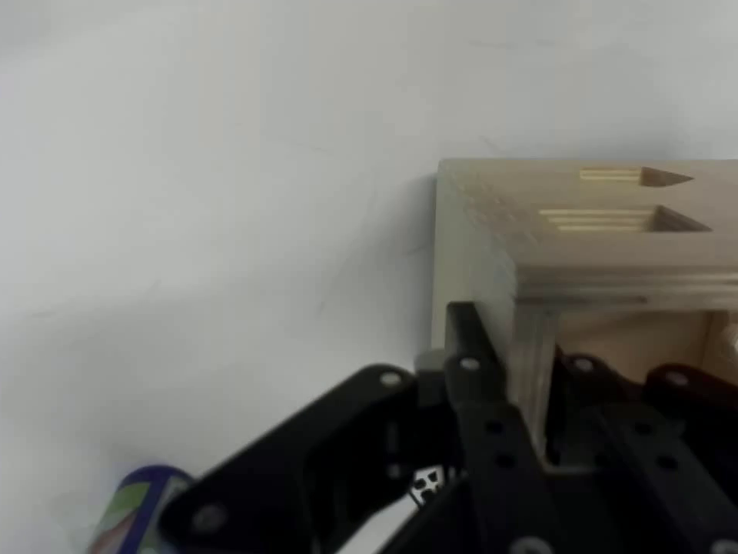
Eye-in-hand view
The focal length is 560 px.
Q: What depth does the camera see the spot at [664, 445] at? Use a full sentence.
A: From where the picture was taken, the spot at [664, 445] is about 91 mm away.
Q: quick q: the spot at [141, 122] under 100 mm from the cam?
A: no
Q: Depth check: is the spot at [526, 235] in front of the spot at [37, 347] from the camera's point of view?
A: yes
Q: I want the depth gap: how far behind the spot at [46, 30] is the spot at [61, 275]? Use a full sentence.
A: The spot at [61, 275] is farther from the camera than the spot at [46, 30] by 42 mm.
